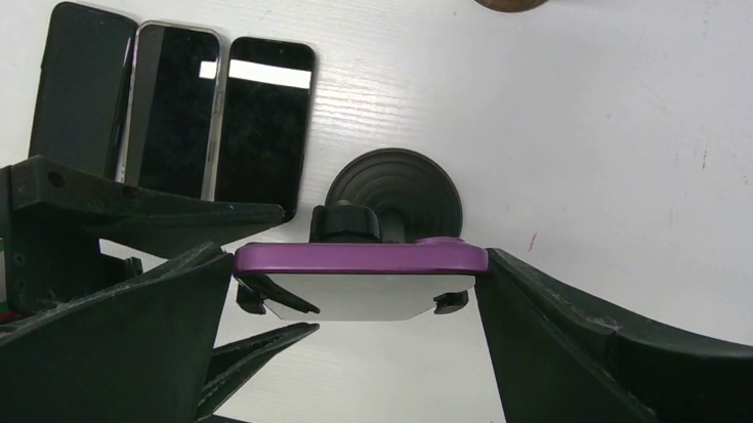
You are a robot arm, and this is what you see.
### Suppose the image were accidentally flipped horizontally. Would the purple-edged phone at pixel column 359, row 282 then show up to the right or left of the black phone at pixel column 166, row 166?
Left.

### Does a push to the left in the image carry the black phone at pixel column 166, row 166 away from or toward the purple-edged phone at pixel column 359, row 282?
Away from.

